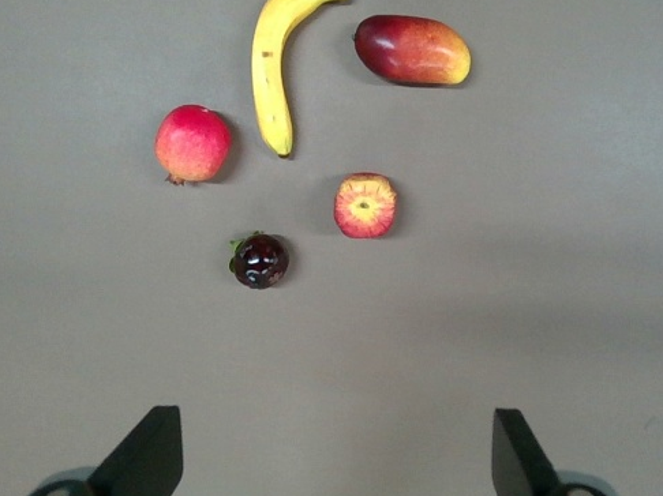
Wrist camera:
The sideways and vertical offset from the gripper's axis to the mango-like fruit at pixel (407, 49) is 1.8 in right and 8.5 in up.
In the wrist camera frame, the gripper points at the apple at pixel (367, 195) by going up.
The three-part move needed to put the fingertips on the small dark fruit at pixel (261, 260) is 4.2 in left, 0.0 in up and 15.9 in forward.
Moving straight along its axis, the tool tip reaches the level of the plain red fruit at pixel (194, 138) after 15.0 in.
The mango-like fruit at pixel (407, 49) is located 17.4 in from the end effector's fingertips.
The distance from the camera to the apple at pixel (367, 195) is 21.2 in.
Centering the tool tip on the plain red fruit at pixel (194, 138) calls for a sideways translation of 6.6 in left.
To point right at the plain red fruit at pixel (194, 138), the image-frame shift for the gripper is up.
